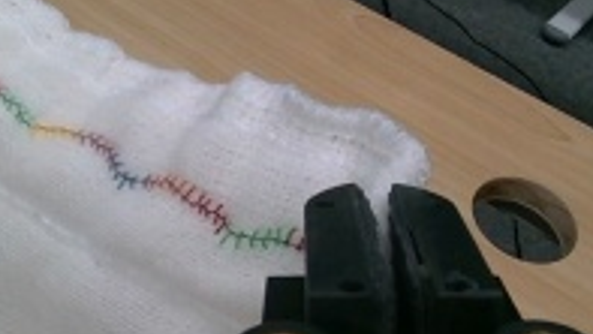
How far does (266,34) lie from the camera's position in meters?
0.365

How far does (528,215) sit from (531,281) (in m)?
0.043

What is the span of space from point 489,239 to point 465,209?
1.8 cm

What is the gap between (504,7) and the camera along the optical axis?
1.626m

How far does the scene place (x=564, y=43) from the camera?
5.102ft

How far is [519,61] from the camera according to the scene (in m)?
1.484

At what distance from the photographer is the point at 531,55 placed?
1507 millimetres

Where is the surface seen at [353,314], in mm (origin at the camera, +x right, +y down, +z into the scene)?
(7, 17, 74)

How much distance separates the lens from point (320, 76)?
0.348 metres

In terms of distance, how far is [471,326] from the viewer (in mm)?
74

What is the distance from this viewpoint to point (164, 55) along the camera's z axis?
1.123 ft

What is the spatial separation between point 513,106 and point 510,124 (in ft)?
0.051

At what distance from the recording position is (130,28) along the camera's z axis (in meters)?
0.353

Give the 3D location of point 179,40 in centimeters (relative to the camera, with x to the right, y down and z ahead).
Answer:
(-6.2, -6.7, 35.3)

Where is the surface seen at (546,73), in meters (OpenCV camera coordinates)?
(0.566, -0.211, 1.469)
